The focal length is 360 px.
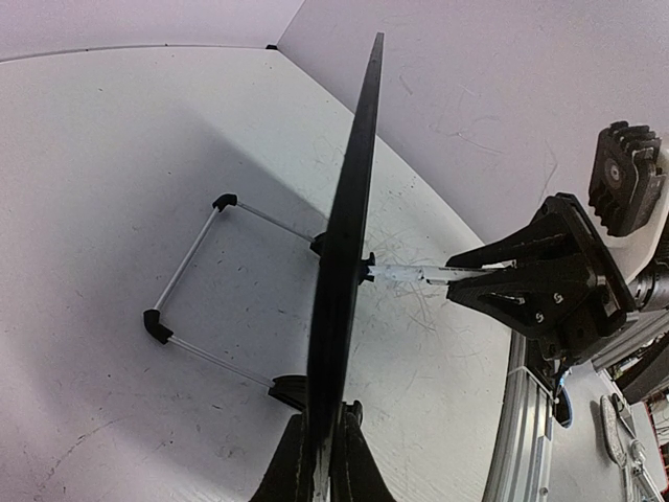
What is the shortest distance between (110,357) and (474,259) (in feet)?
0.763

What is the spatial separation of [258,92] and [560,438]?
0.725 meters

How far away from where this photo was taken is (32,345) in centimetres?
16.5

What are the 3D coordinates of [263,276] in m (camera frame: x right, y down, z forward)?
(-0.054, 0.028, 0.311)

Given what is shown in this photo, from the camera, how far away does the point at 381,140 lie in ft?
2.243

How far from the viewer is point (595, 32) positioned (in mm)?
432

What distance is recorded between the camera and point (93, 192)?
0.847ft

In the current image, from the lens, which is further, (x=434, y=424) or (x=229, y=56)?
(x=229, y=56)

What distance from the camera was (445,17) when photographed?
55.9 cm

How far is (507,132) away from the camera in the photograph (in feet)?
1.933

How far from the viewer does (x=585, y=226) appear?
0.181m

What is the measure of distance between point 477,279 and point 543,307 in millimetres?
51

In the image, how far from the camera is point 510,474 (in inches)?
11.77

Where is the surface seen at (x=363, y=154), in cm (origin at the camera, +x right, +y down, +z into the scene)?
(0.8, -2.0, 7.7)

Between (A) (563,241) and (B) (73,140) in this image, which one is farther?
(B) (73,140)

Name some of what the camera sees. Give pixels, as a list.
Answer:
- wire stand (187, 258)

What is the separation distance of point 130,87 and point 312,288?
1.084 ft

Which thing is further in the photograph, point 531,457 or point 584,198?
point 584,198
